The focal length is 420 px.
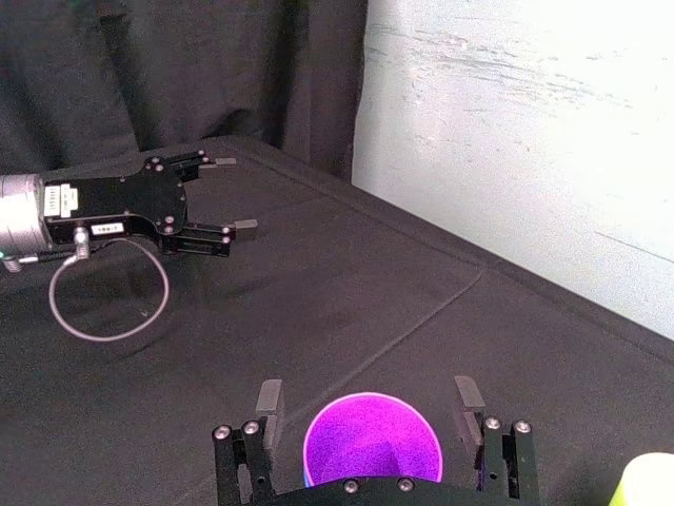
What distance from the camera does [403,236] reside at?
0.525 metres

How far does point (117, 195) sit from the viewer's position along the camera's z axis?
314 millimetres

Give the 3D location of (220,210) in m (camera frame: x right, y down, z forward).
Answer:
(-0.164, -0.067, 0.565)

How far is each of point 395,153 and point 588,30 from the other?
1.369ft

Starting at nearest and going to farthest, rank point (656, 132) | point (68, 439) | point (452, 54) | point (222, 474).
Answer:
point (222, 474) → point (68, 439) → point (656, 132) → point (452, 54)

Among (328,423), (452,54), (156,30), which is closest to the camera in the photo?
(328,423)

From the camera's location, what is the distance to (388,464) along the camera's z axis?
0.236m

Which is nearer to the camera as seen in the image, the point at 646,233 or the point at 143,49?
the point at 646,233

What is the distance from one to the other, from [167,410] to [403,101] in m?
0.737

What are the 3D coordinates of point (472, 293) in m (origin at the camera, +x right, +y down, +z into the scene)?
(0.138, 0.036, 0.437)

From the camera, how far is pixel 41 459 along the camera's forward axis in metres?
0.274

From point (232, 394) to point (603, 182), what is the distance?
0.603 metres

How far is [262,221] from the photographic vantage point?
1.778 ft

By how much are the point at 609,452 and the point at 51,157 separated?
80.8cm

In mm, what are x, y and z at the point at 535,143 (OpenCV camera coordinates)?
(318, -189, 674)

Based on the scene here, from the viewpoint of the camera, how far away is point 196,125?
2.521 feet

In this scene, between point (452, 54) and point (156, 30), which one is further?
point (452, 54)

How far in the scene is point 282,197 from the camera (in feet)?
1.975

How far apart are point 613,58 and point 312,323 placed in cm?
54.2

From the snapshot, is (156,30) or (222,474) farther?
(156,30)

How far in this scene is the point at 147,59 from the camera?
0.674 metres

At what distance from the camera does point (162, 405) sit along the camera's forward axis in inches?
12.24

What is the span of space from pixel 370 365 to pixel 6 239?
28.1cm
